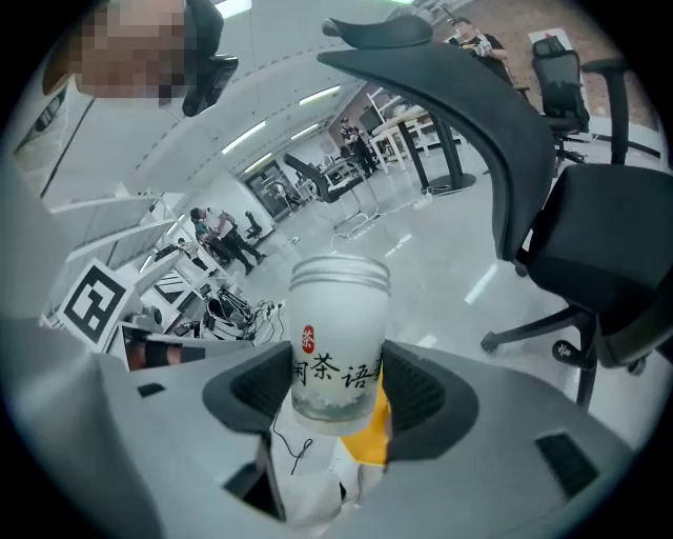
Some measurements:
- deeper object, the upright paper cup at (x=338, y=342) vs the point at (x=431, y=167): point at (x=431, y=167)
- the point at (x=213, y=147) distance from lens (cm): 272
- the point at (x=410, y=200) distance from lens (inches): 57
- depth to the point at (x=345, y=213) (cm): 230
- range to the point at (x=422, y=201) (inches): 49
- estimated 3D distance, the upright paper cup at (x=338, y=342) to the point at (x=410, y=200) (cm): 173
